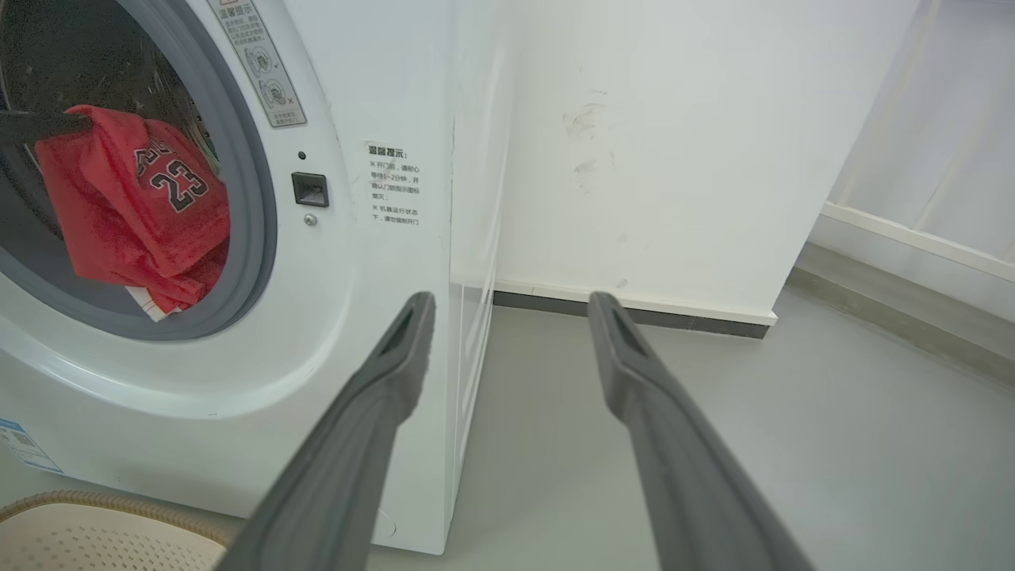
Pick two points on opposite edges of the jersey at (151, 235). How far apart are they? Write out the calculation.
Physical size: about 16.3 cm
Opposite edges: (109, 109), (177, 310)
Apparent size = sqrt((177 - 109)^2 + (310 - 109)^2) = 212 px
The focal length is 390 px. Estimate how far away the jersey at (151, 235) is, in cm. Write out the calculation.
Depth = focal length * physical size / apparent size = 390 * 16.3 / 212 = 30.0 cm
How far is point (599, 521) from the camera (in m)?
0.566
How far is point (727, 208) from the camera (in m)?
0.821
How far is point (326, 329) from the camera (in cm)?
31.9
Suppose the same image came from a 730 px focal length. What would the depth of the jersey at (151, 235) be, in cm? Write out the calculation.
Depth = focal length * physical size / apparent size = 730 * 16.3 / 212 = 56.1 cm
